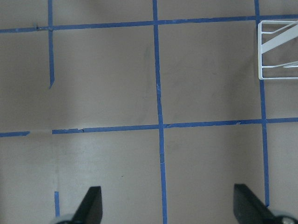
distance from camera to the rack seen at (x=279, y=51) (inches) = 20
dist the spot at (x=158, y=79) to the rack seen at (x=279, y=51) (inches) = 11
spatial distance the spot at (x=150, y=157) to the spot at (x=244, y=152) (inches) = 9
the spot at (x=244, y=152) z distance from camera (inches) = 20
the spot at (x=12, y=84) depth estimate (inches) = 19
